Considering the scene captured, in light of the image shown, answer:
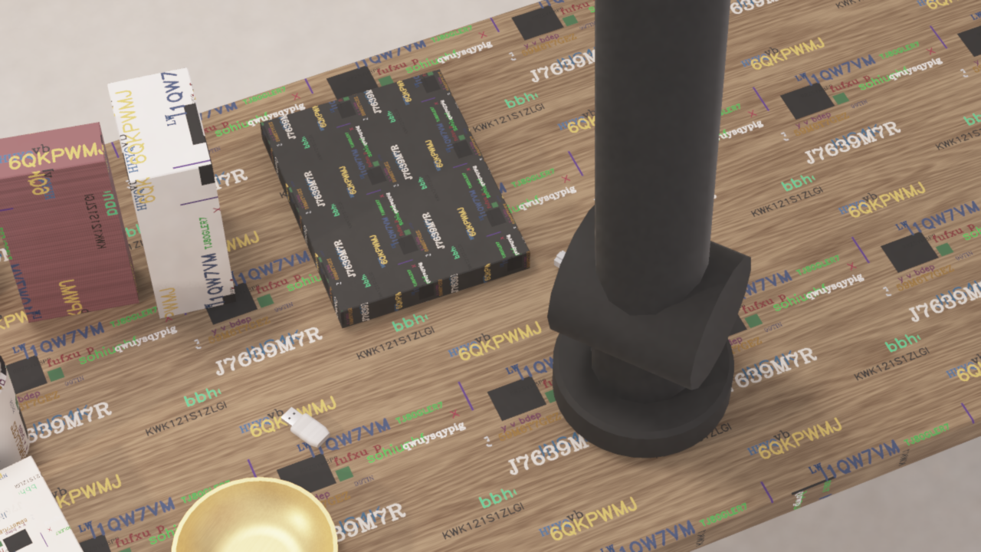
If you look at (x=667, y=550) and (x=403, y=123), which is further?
(x=403, y=123)

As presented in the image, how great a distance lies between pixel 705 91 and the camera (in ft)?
4.346

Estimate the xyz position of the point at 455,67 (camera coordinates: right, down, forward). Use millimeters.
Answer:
(-30, -177, 1864)

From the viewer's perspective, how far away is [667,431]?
5.295ft

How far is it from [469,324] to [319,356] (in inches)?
4.68

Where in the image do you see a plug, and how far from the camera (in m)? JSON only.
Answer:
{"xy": [306, 428], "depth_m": 1.649}

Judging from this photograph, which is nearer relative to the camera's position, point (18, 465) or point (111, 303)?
point (18, 465)

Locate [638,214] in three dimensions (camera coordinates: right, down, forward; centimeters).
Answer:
(9.6, -4.0, 142.4)

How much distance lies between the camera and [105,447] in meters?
1.648

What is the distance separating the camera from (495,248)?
172.4 cm

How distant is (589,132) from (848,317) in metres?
0.271

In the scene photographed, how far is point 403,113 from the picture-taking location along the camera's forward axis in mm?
1804

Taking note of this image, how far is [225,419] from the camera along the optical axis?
5.452 ft

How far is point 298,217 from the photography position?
1.752 metres

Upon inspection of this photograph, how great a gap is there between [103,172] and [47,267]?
11.6 centimetres

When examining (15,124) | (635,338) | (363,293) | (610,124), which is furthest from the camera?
(15,124)

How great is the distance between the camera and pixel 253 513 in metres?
1.605

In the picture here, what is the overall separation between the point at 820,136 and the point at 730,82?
0.302ft
